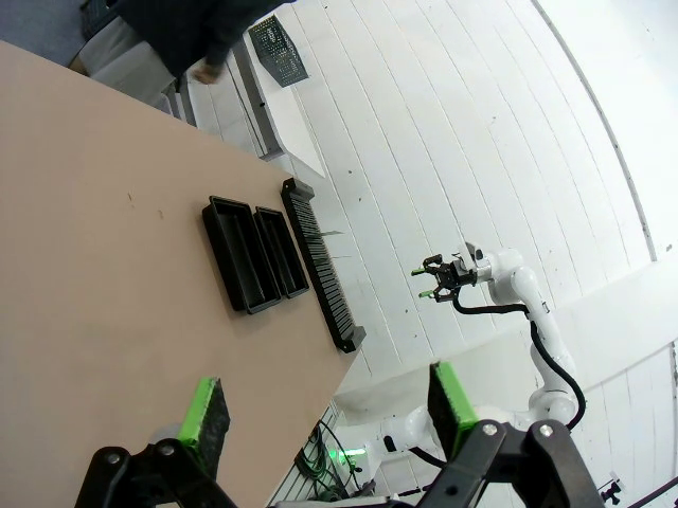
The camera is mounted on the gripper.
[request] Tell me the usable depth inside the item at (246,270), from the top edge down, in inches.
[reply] 1.0
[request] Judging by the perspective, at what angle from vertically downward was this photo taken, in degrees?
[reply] 78
